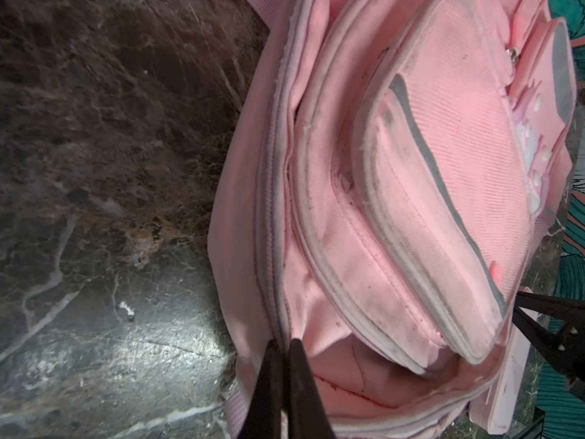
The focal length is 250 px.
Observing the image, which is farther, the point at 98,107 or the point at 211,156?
the point at 211,156

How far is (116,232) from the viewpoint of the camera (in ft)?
0.40

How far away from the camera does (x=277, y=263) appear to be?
3.67 inches

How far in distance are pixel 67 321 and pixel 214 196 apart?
0.09 m

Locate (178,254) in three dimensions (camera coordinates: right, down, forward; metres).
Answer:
(-0.065, 0.019, 0.139)

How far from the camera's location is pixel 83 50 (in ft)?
0.35

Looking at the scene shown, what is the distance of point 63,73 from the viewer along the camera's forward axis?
0.10 m

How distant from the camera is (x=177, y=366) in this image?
5.72 inches

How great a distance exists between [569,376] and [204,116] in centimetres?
38.9

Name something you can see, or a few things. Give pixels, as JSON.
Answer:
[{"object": "student bag", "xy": [415, 190]}]

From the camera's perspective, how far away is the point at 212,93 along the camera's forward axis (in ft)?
0.45

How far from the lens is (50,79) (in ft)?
0.33

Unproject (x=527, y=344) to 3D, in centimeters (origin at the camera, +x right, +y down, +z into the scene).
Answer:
(36.9, 18.3, 40.6)

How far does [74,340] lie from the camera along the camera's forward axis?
118mm

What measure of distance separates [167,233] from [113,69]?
8.0cm

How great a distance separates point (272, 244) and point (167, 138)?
0.09m

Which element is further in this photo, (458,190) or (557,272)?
(557,272)
